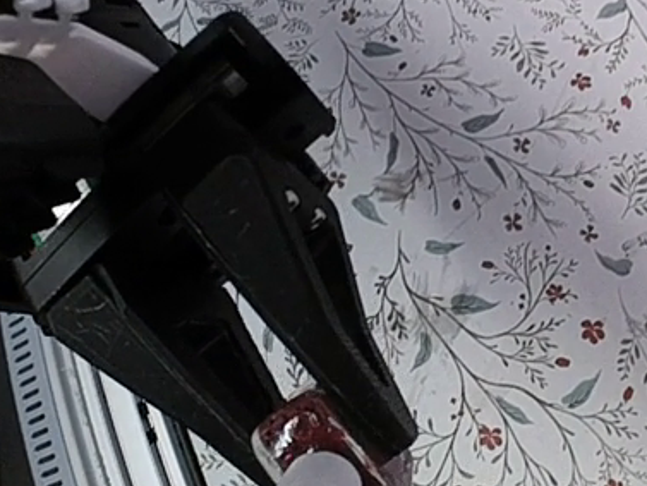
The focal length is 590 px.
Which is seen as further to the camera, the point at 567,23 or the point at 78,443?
the point at 567,23

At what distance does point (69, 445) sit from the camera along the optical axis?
39.8cm

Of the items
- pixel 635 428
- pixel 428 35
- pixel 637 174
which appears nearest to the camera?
pixel 635 428

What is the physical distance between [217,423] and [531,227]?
314mm

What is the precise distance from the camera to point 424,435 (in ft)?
1.159

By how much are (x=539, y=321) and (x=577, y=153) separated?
0.130 m

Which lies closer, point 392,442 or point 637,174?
point 392,442

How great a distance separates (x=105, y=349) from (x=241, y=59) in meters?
0.074

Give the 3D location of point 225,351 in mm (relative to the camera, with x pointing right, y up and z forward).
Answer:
(-24, -27, 144)

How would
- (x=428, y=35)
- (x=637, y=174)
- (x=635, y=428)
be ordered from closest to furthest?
(x=635, y=428)
(x=637, y=174)
(x=428, y=35)

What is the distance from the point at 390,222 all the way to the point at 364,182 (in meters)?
0.038

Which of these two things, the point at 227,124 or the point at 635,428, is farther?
the point at 635,428

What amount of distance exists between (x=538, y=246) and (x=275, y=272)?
0.992ft

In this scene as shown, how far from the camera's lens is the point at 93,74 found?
0.379 ft

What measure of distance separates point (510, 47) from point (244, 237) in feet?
1.304

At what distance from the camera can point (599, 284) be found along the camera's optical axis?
362mm

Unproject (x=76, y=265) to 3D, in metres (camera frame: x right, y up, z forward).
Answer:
(-0.058, -0.005, 0.129)

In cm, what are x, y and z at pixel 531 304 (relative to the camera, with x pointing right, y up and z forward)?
(13.6, -4.1, 36.8)

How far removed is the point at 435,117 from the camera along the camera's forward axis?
1.427ft

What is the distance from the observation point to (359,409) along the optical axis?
123 mm

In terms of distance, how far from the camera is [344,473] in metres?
0.107

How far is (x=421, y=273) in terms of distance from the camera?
393 millimetres

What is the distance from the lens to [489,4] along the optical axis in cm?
46.5
